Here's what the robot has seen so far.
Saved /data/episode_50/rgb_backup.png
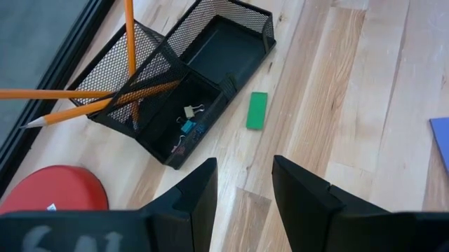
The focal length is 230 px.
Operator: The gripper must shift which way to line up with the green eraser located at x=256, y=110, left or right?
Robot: Right.
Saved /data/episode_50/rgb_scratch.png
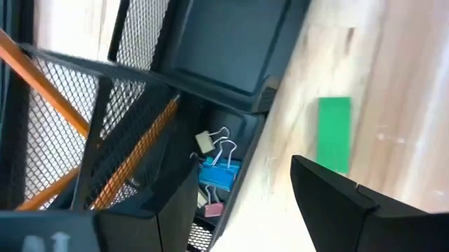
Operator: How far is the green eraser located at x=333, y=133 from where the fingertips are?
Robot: 2.8in.
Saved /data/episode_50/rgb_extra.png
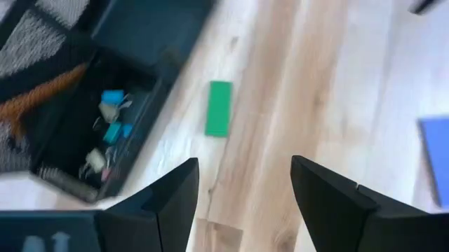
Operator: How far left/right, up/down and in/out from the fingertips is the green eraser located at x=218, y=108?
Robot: 0.7in to the left, then 0.2in up, then 3.7in forward.
